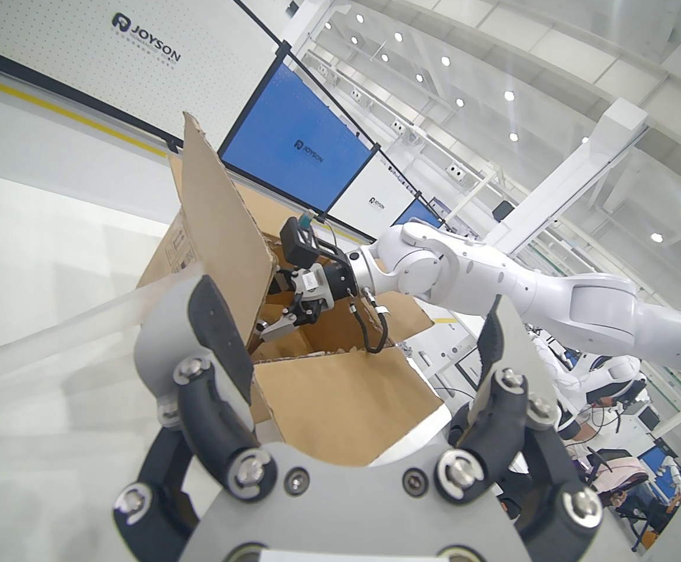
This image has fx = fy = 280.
> What is the depth value of pixel <356, 96>?
21.3 feet
> Compared with pixel <600, 113>, is pixel <357, 42> closer to the camera?
no
> From where the camera is, is pixel <86, 252> the more distant one compared to pixel <481, 220>?
no
> which one is more distant pixel <553, 128> or pixel <490, 260>
pixel <553, 128>
> I'd like to know the distance between pixel <481, 220> and pixel <357, 42>.
18.1 feet
